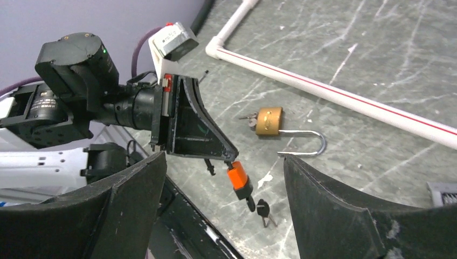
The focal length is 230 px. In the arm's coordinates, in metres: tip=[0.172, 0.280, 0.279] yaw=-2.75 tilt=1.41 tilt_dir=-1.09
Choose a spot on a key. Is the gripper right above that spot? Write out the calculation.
Key: pixel (262, 205)
Where the gripper would land: (316, 217)
Offset right in the picture: about -0.067 m
Offset up in the picture: about 0.017 m
Picture right, in the arm's axes = (cos(yaw), sin(yaw)) = (cos(-2.75), sin(-2.75)) = (-0.924, -0.382)
Picture up, in the arm's axes = (-sin(yaw), cos(yaw)) = (0.382, -0.924)
Move = offset right * picture right + offset up * picture up = -0.067 * (-0.924, -0.382) + 0.017 * (0.382, -0.924) = (0.068, 0.010) m
New position = tip + move = (0.172, 0.280) + (0.068, 0.010) = (0.240, 0.290) m
Distance to move = sqrt(0.068^2 + 0.010^2) = 0.069 m
Lined up (within 0.02 m)? 0.069 >= 0.02, so no
